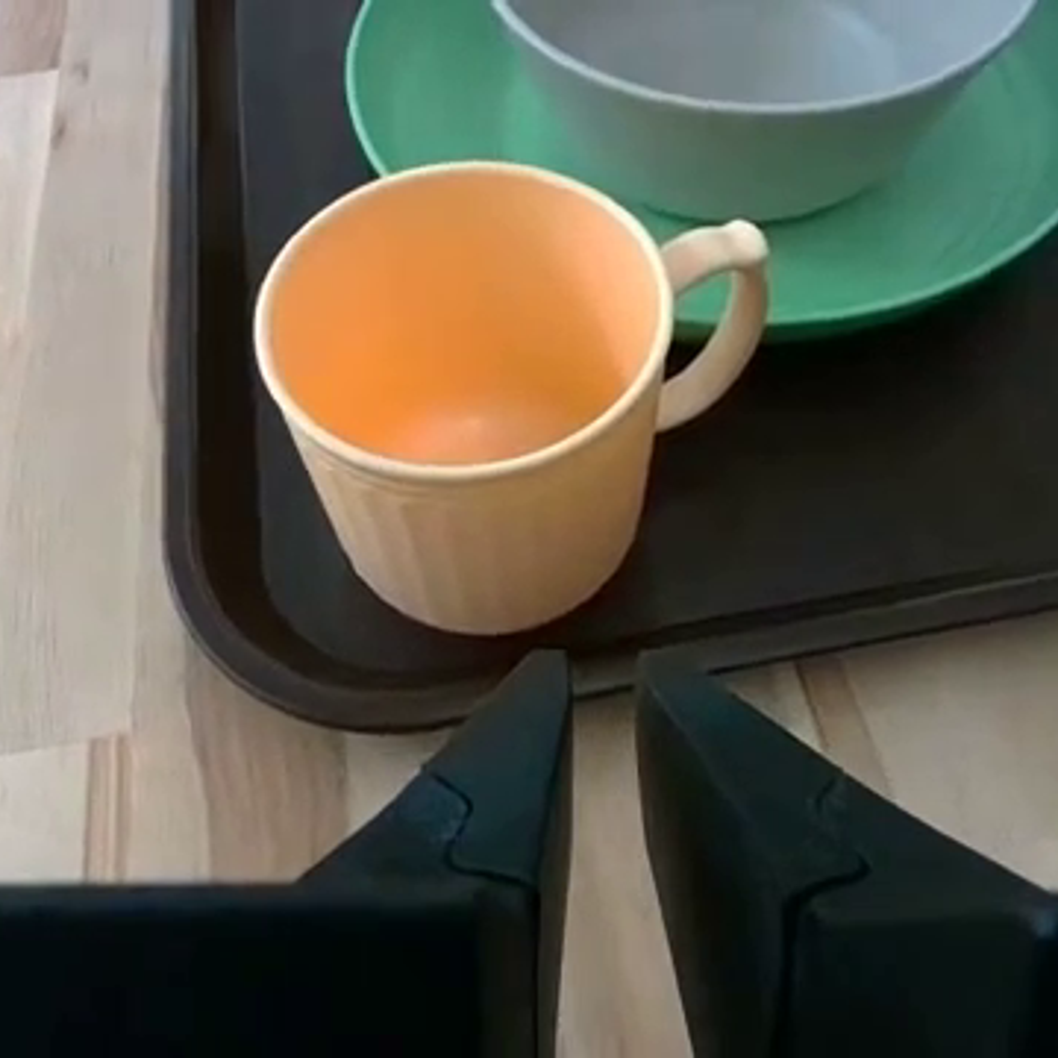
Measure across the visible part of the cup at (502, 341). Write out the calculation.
Physical size ≈ 11.1 cm
Endpoints: (428, 625), (547, 170)
Size in pixels = √((547 − 428)² + (625 − 170)²) = 470 px
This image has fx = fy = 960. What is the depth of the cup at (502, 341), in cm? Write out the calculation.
Distance = focal length × physical size / size in pixels = 960 × 11.1 / 470 = 22.7 cm
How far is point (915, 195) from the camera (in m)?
0.311
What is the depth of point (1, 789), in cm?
24.0
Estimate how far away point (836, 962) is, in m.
0.056
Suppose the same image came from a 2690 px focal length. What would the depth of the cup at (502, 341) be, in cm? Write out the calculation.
Distance = focal length × physical size / size in pixels = 2690 × 11.1 / 470 = 63.5 cm
